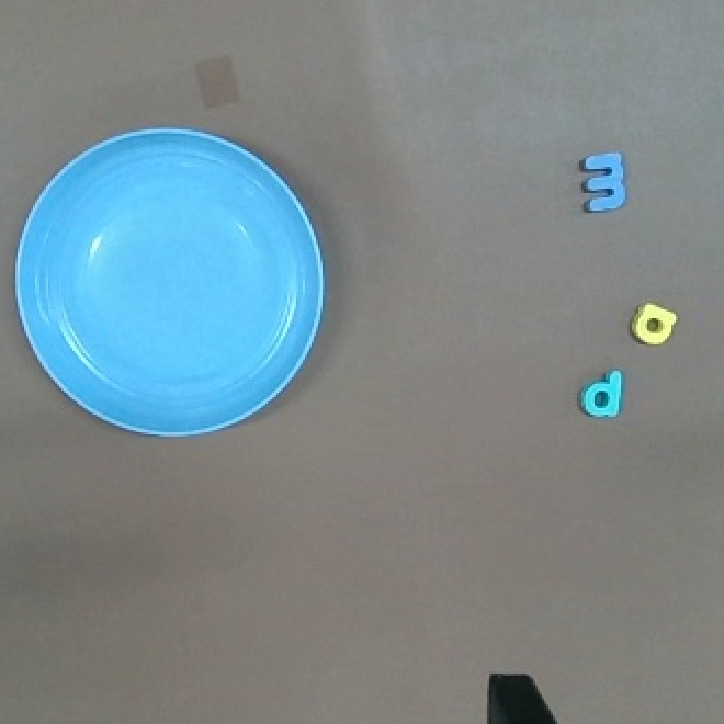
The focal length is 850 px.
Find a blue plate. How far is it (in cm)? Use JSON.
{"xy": [167, 268], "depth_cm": 56.6}
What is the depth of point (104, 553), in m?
0.60
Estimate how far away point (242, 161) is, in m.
0.54
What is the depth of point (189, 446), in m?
0.59
